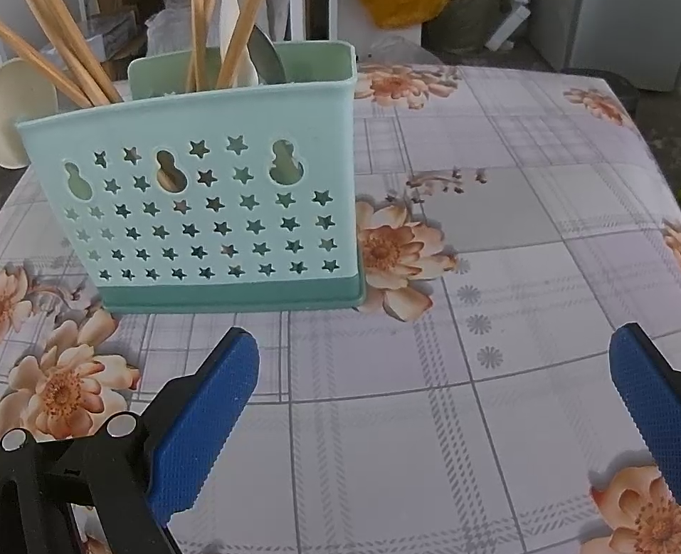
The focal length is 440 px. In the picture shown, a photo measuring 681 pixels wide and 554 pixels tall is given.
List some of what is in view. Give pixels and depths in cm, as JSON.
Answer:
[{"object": "mint-green perforated utensil holder", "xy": [197, 201], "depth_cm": 21.1}, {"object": "table", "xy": [531, 258], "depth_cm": 28.3}, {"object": "metal spoon", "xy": [268, 62], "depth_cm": 17.2}]

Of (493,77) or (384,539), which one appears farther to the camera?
(493,77)

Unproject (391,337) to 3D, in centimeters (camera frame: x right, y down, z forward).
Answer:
(2.9, 3.5, 25.2)

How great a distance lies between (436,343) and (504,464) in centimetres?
8.1

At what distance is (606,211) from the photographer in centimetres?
30.6

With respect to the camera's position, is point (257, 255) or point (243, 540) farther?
point (257, 255)

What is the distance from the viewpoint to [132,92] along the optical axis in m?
0.220

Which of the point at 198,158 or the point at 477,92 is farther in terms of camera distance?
the point at 477,92

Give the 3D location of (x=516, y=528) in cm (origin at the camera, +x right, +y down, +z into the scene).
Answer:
(7.3, 12.1, 16.8)

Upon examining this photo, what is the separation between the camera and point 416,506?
0.184 m

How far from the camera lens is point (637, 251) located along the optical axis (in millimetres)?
273

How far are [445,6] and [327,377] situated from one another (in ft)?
5.628

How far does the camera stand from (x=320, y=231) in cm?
22.7

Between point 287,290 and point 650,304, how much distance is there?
0.780 ft

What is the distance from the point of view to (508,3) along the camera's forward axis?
158.8cm

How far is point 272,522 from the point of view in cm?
18.4

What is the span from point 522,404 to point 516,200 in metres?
0.179

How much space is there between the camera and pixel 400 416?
0.715 ft
